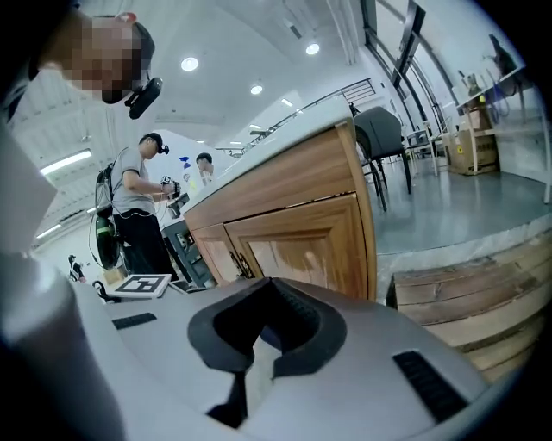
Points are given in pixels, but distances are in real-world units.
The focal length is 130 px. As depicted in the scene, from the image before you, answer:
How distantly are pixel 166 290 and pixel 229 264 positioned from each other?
28.8 cm

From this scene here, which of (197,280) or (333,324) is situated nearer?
(333,324)

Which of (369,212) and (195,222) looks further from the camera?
(195,222)

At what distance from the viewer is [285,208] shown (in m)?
0.189

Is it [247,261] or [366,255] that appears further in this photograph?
[247,261]

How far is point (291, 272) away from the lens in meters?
0.239

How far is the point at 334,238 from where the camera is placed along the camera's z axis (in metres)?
0.159

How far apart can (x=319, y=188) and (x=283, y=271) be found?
18.3cm

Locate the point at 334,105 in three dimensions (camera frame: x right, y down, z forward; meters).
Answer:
(0.061, -0.109, 0.098)

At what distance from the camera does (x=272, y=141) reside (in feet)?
0.498

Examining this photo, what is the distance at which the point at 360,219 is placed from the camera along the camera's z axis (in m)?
0.132

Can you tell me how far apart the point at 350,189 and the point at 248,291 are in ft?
0.457

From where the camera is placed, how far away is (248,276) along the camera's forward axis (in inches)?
12.69

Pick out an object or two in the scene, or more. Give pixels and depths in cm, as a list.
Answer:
- chair (379, 139): 85.0 cm
- door fronts (304, 249): 20.0 cm

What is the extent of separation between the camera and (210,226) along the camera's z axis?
0.352 metres

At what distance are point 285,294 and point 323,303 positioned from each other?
0.028 meters

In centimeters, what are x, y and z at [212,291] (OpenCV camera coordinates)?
(-4.0, 5.0, 7.5)

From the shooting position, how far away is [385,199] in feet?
3.341
